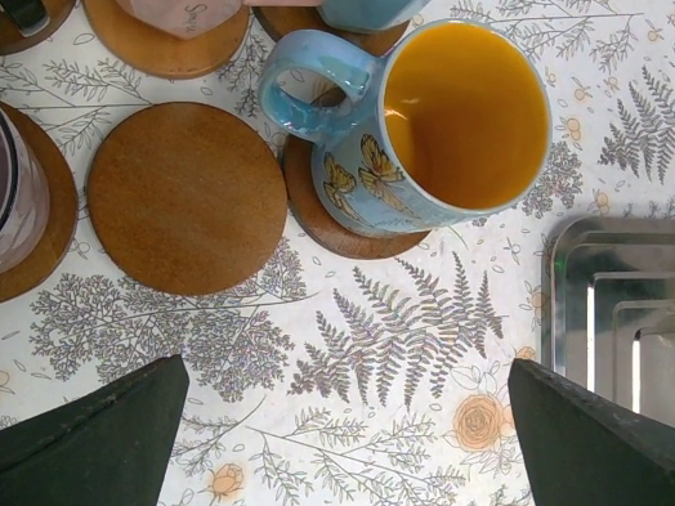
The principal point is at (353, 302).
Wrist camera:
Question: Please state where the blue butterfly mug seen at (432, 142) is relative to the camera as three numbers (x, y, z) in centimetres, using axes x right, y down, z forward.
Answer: (4.8, -9.7, 33.5)

